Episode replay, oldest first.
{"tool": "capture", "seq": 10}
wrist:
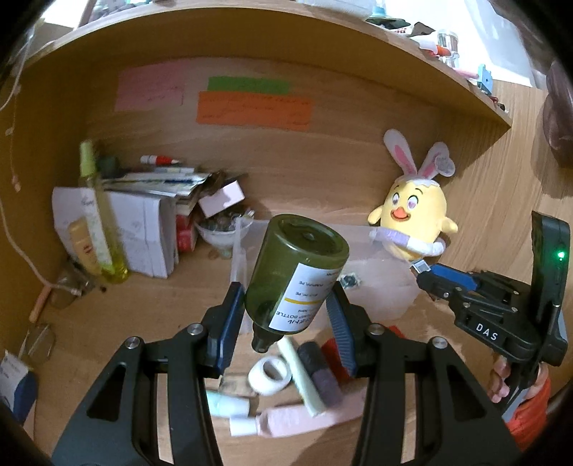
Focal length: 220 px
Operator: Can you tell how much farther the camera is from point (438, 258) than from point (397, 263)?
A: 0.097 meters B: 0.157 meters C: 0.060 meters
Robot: A
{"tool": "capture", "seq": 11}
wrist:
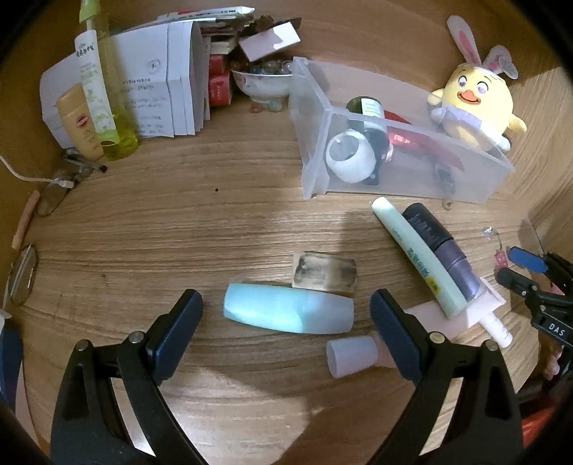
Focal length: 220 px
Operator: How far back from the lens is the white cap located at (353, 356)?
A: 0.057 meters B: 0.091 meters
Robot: B
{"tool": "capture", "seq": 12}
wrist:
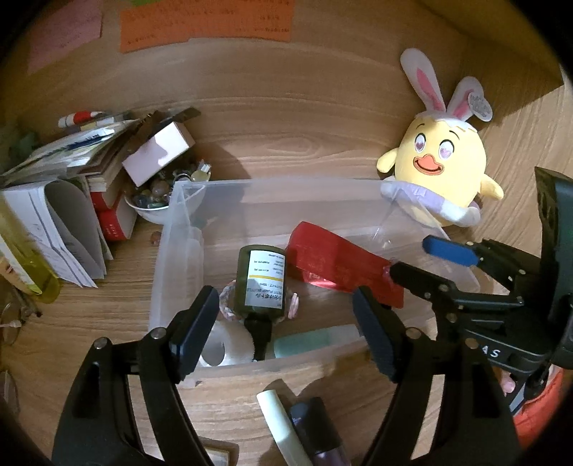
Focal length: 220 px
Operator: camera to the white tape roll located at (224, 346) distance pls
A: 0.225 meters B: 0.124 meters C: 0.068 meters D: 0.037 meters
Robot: B
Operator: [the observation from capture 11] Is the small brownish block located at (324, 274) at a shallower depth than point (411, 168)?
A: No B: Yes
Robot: B
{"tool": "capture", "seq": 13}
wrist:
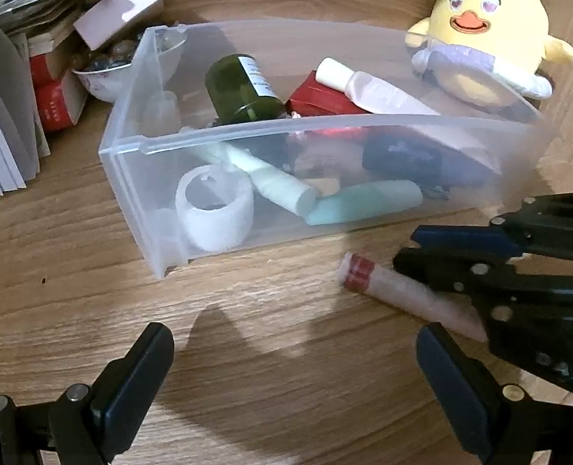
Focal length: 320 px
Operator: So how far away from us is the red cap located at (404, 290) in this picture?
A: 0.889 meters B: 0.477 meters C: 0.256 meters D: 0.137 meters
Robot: D
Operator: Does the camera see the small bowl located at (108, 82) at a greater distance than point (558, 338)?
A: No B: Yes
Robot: B
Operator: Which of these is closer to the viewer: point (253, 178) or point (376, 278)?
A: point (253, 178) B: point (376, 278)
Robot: A
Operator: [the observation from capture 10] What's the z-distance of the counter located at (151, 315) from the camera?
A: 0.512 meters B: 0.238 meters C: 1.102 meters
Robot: B
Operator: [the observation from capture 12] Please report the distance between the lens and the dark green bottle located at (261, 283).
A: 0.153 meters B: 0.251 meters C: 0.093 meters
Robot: A
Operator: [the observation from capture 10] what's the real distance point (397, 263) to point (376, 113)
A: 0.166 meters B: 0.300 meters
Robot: B
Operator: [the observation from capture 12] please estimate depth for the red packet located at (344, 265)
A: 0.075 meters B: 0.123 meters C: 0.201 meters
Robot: C
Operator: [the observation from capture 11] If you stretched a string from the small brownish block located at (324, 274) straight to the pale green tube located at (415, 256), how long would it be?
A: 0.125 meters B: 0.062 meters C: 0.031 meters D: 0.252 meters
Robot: B
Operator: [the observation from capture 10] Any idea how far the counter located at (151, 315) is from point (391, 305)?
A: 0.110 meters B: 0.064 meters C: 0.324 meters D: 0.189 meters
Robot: C
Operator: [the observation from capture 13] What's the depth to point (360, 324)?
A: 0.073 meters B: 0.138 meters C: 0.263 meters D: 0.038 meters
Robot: B
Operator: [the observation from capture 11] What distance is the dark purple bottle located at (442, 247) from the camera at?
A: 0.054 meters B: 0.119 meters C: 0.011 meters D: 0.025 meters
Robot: B
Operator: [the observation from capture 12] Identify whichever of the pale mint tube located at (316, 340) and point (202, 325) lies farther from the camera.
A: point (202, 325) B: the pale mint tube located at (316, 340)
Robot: B
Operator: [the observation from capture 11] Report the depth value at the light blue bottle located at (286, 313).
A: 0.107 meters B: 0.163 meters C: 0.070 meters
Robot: A
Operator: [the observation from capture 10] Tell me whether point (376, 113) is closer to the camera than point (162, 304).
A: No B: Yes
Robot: A
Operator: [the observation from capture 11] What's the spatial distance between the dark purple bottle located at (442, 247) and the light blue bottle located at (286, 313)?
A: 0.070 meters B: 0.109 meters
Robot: B
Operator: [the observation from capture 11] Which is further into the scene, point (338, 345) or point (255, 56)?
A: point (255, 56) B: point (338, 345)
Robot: A
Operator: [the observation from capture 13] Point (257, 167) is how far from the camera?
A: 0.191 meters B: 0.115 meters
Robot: B
